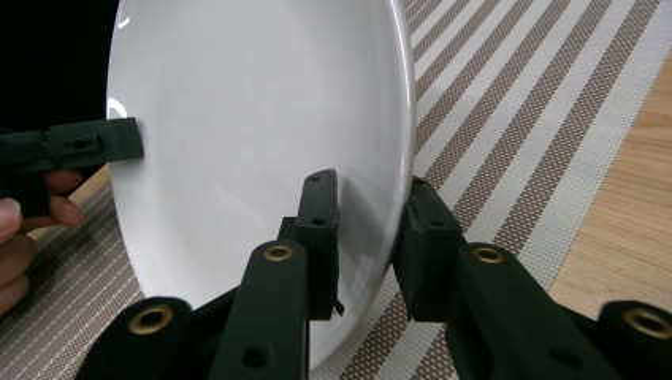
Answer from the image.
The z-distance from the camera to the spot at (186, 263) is 189 mm.
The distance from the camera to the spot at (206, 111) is 187 mm.
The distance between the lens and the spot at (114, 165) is 224 mm.
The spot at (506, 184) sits 163 mm from the camera.
